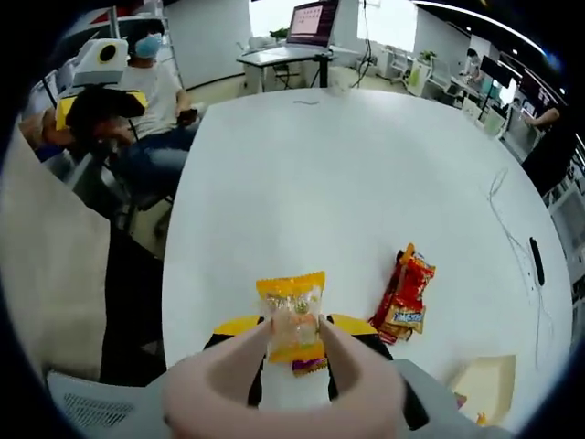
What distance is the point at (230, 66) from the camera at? Depth: 113 in.
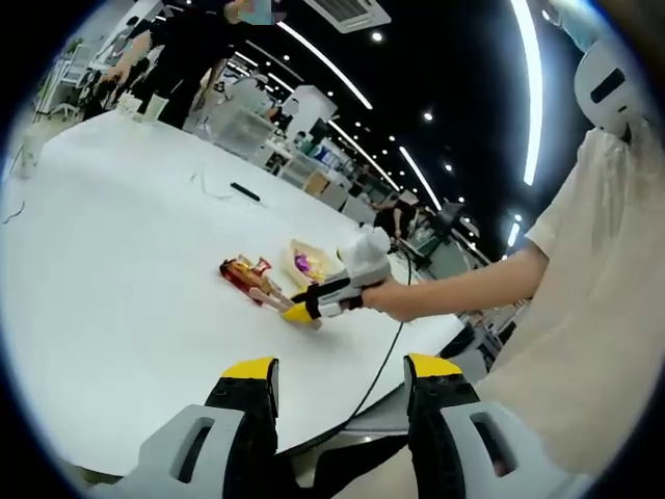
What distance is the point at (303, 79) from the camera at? Depth: 172 in.
